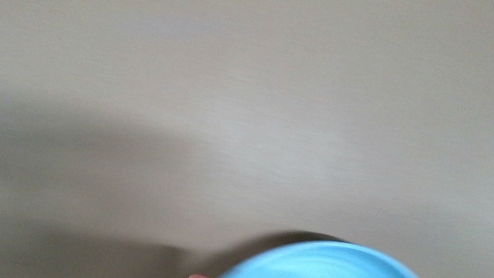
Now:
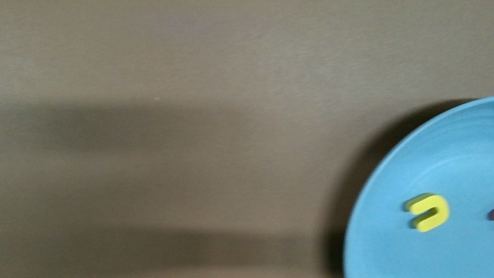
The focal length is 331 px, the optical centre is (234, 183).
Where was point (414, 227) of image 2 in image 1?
out of view
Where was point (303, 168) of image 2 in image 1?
[142, 271]
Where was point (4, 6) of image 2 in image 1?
out of view
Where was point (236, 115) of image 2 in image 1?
[76, 199]
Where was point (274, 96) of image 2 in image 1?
[124, 189]
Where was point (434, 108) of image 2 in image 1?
[288, 236]
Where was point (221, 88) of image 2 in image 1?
[66, 167]
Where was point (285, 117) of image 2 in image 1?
[132, 213]
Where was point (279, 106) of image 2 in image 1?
[128, 200]
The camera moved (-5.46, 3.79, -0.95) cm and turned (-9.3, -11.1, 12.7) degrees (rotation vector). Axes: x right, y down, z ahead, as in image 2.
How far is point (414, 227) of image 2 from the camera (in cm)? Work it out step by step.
In image 1: out of view, so can't triangulate
Estimated depth ≈ 23.6 cm
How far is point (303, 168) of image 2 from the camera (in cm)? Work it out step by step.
In image 1: (142, 271)
Lens distortion: small
With the camera's turn undone = (142, 271) rotated by (9.3, 11.1, -12.7) degrees = (224, 224)
Disparity in x = 224 - 303 = -79 px
Pixels from centre = 224 - 234 = -10 px
Depth = (focal length × move right - pixels from centre × move ahead) / disparity = (331 × (-5.46) - (-10) × (-0.95)) / (-79) = (-1807.26 - 9.5) / (-79) = -1816.76 / (-79) = 23.0 cm
